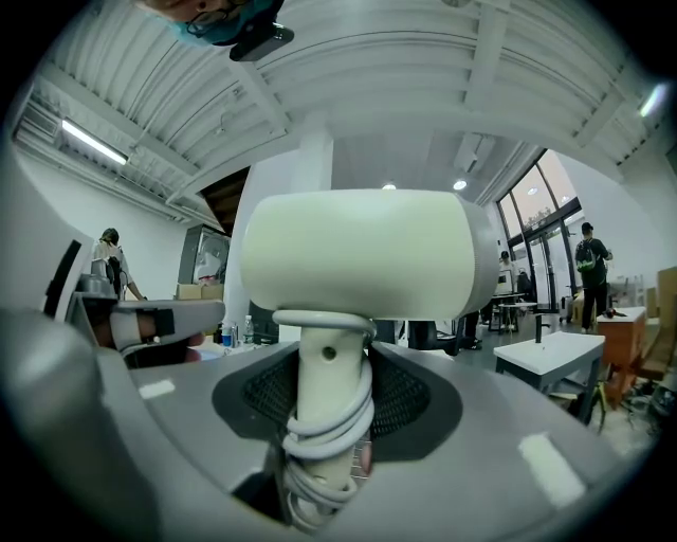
- How far back from the lens is the spot at column 209, row 187?
A) 2.17 m B) 4.06 m
- A) 2.17 m
- Please compute the straight-line distance between the spot at column 220, row 270 and the spot at column 260, row 194.
A) 1.36 m B) 6.43 m C) 3.83 m D) 2.28 m
- A) 1.36 m
- farther from camera: the spot at column 349, row 134 or the spot at column 220, row 270?
A) the spot at column 220, row 270 B) the spot at column 349, row 134
- A) the spot at column 220, row 270
- Can you tell me which is farther away, the spot at column 260, row 194 or the spot at column 435, row 159?
A) the spot at column 435, row 159 B) the spot at column 260, row 194
- A) the spot at column 435, row 159
- How far does the spot at column 255, row 146 lie from the point of view of this shot?
A) 1.41 m B) 0.34 m C) 0.54 m D) 0.88 m
- A) 1.41 m
- What is the distance between the spot at column 324, row 168 and the spot at column 255, row 146, measured point to point?
A) 0.48 m B) 1.04 m
- B) 1.04 m
- Is the spot at column 324, row 168 at less than 0.8 m from the camera?
A) Yes B) No
- B) No
